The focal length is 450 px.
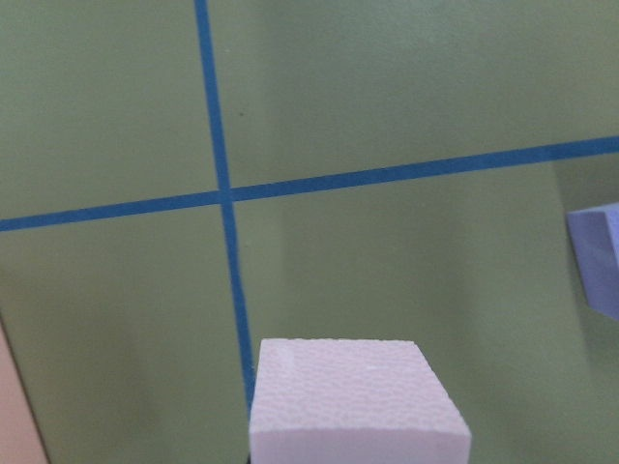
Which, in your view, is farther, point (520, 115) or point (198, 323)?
point (198, 323)

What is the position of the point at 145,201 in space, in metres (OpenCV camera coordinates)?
(-0.127, -0.022, 0.346)

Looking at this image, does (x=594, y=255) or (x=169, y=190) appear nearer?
(x=594, y=255)

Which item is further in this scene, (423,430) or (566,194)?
(566,194)

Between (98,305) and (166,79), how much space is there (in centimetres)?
18.8

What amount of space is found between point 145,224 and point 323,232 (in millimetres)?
141

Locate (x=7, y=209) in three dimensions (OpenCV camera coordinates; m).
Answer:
(-0.255, -0.018, 0.374)

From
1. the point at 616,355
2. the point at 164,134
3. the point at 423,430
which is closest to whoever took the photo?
the point at 423,430

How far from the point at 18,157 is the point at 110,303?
14.5cm

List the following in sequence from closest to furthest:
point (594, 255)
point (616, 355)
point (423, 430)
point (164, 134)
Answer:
point (423, 430)
point (594, 255)
point (616, 355)
point (164, 134)

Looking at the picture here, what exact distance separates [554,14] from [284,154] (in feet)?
0.631

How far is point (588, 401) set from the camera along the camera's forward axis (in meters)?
0.285

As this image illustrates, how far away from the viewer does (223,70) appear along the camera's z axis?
32.5 centimetres

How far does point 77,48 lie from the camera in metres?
0.350

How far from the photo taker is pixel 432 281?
0.302m

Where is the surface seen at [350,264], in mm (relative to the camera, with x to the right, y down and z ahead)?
(29, 24, 314)

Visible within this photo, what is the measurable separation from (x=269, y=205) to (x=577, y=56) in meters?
0.220

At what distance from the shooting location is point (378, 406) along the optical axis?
0.095 metres

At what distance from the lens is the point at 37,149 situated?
1.195ft

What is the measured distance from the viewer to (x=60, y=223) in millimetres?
364

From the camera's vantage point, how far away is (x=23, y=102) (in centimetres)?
36.4

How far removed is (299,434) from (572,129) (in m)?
0.273

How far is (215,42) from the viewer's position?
0.325m
